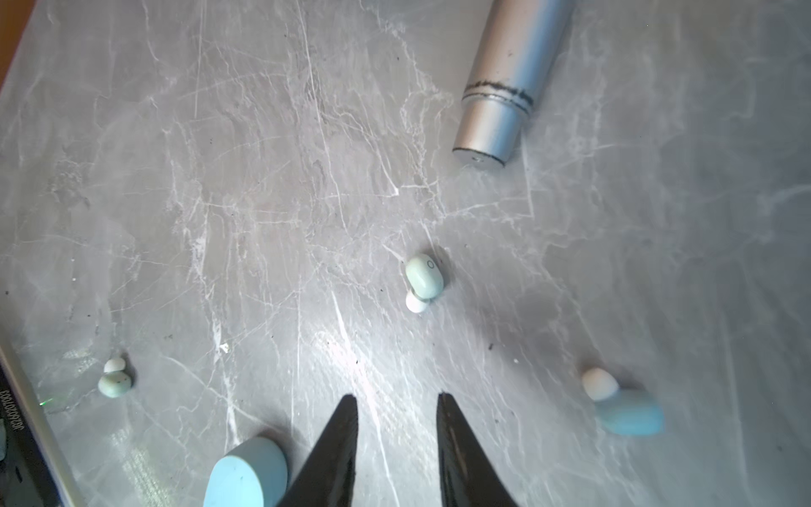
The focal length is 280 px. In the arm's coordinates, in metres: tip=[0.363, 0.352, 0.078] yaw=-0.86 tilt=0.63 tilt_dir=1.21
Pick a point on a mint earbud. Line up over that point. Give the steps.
Mint earbud: at (423, 279)
Going straight down, the gripper lands at: (429, 355)
Offset right in the image ≈ 0.001 m
Offset up in the image ≈ 0.038 m
Image right, in the arm's axes = (cos(yaw), sin(yaw)) = (cos(-0.86), sin(-0.86)) = (0.652, -0.758)
Image up, in the arm's axes = (-sin(yaw), cos(yaw)) = (0.758, 0.652)
Move = offset right × image right + offset up × image up = 0.001 × (0.652, -0.758) + 0.038 × (0.758, 0.652) = (0.029, 0.024) m
New position = tip + move = (0.363, 0.352) + (0.029, 0.024) = (0.392, 0.376) m
Distance to move = √(0.029² + 0.024²) = 0.038 m
Lined up already (within 0.02 m)? 0.038 ≥ 0.02, so no
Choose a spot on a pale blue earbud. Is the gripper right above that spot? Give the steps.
Pale blue earbud: at (627, 410)
Going straight down, the gripper lands at: (429, 355)
Offset right in the image ≈ 0.082 m
Offset up in the image ≈ -0.010 m
Image right, in the arm's axes = (cos(yaw), sin(yaw)) = (cos(-0.86), sin(-0.86)) = (0.652, -0.758)
Image up, in the arm's axes = (-sin(yaw), cos(yaw)) = (0.758, 0.652)
Move = offset right × image right + offset up × image up = 0.082 × (0.652, -0.758) + (-0.010) × (0.758, 0.652) = (0.046, -0.069) m
New position = tip + move = (0.363, 0.352) + (0.046, -0.069) = (0.409, 0.283) m
Distance to move = √(0.046² + (-0.069)²) = 0.083 m
Lined up (within 0.02 m)? 0.083 ≥ 0.02, so no
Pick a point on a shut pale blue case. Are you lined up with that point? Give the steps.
Shut pale blue case: at (245, 474)
Going straight down, the gripper lands at: (429, 355)
Offset right in the image ≈ -0.095 m
Offset up in the image ≈ -0.060 m
Image right, in the arm's axes = (cos(yaw), sin(yaw)) = (cos(-0.86), sin(-0.86)) = (0.652, -0.758)
Image up, in the arm's axes = (-sin(yaw), cos(yaw)) = (0.758, 0.652)
Move = offset right × image right + offset up × image up = -0.095 × (0.652, -0.758) + (-0.060) × (0.758, 0.652) = (-0.107, 0.033) m
New position = tip + move = (0.363, 0.352) + (-0.107, 0.033) = (0.256, 0.385) m
Distance to move = √((-0.107)² + 0.033²) = 0.112 m
Lined up (within 0.02 m)? 0.112 ≥ 0.02, so no
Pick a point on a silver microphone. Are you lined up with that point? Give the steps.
Silver microphone: at (505, 88)
Going straight down, the gripper lands at: (429, 355)
Offset right in the image ≈ 0.040 m
Offset up in the image ≈ 0.111 m
Image right, in the arm's axes = (cos(yaw), sin(yaw)) = (cos(-0.86), sin(-0.86)) = (0.652, -0.758)
Image up, in the arm's axes = (-sin(yaw), cos(yaw)) = (0.758, 0.652)
Move = offset right × image right + offset up × image up = 0.040 × (0.652, -0.758) + 0.111 × (0.758, 0.652) = (0.110, 0.042) m
New position = tip + move = (0.363, 0.352) + (0.110, 0.042) = (0.473, 0.394) m
Distance to move = √(0.110² + 0.042²) = 0.118 m
Lined up (within 0.02 m)? 0.118 ≥ 0.02, so no
